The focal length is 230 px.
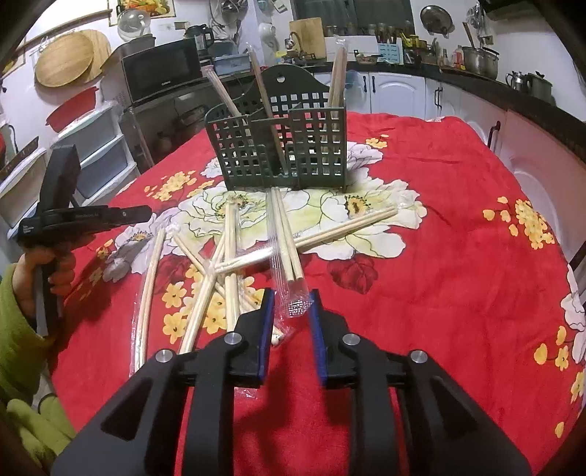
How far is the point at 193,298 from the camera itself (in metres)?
0.180

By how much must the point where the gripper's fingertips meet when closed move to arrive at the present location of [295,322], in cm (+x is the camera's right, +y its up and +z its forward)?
(0.2, -2.2, 2.4)

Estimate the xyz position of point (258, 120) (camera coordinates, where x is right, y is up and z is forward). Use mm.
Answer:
(-39, 140, 235)

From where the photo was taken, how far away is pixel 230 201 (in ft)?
0.910

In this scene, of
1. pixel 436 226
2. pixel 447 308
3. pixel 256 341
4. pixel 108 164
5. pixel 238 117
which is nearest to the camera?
pixel 256 341

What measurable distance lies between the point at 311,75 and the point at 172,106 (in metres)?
1.481

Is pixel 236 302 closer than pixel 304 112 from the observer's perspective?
Yes

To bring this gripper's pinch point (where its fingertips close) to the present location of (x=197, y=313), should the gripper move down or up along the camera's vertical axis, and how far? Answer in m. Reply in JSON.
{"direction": "down", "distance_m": 0.022}

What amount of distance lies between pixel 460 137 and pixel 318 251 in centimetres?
43.6

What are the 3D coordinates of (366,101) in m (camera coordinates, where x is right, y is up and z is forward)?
(0.539, 0.999, 1.339)

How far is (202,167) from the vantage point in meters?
0.403

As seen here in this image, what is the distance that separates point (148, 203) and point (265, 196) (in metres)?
0.236

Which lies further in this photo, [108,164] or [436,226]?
[108,164]

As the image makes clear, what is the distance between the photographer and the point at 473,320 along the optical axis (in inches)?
4.69

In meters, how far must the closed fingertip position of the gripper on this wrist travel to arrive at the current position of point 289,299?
0.014

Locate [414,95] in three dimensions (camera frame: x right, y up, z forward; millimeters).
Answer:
(850, 999, 1143)

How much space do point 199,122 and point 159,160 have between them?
12.28 inches

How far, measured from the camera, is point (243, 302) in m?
0.170

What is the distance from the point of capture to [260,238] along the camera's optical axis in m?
0.223

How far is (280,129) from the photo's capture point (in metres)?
0.248

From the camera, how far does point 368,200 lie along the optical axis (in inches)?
9.52

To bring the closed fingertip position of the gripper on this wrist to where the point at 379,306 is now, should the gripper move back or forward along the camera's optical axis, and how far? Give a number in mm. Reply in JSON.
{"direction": "forward", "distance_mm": 21}

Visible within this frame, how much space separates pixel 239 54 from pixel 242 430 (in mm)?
1902

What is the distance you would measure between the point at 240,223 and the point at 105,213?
0.499ft

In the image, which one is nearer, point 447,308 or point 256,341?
point 256,341

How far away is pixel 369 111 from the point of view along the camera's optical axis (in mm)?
1383

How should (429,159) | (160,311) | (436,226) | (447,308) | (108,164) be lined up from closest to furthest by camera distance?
1. (447,308)
2. (160,311)
3. (436,226)
4. (429,159)
5. (108,164)
